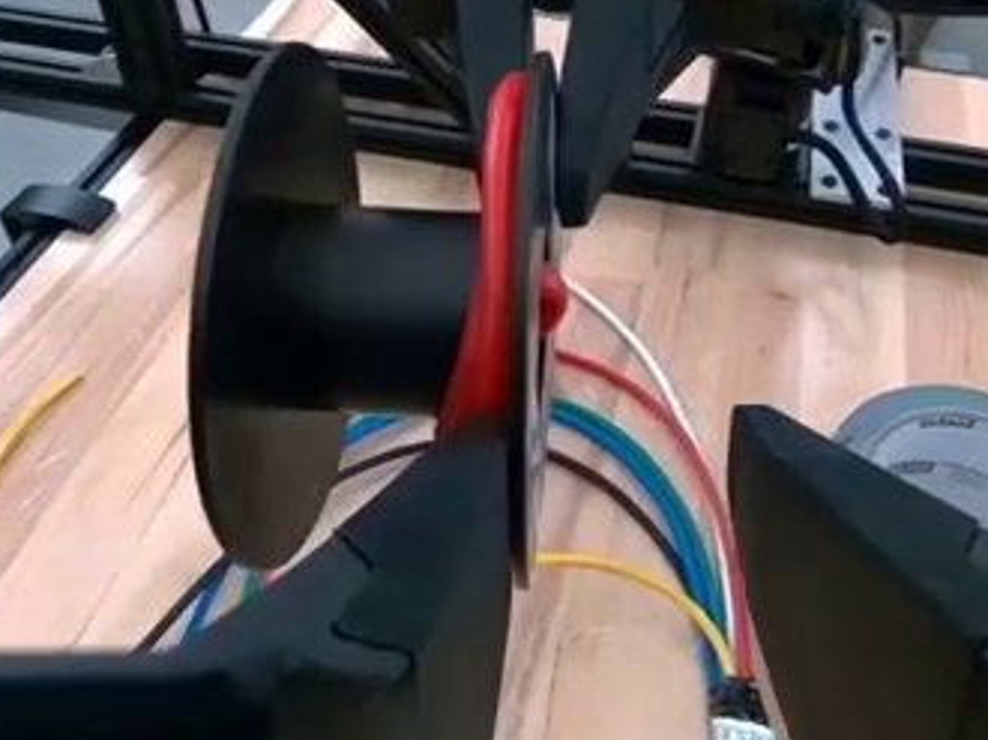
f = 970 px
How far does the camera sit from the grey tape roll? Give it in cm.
36.4
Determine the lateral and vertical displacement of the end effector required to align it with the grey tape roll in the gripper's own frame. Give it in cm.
16.0 right and 14.2 down
